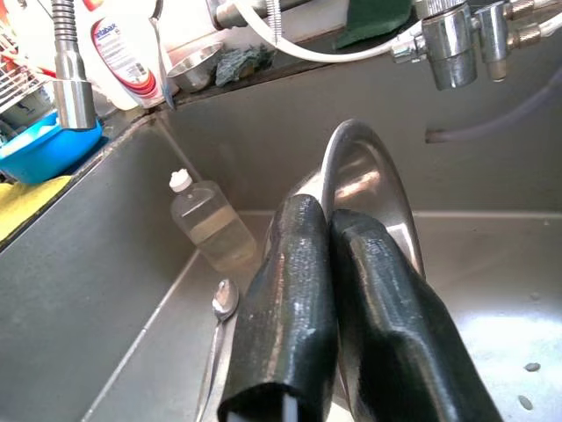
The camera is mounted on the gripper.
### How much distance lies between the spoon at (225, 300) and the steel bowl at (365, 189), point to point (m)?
0.354

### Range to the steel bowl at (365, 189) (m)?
0.172

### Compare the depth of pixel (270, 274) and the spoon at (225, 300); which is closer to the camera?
pixel (270, 274)

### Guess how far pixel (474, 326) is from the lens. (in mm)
331

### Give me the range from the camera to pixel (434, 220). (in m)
0.433

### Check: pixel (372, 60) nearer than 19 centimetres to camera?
no

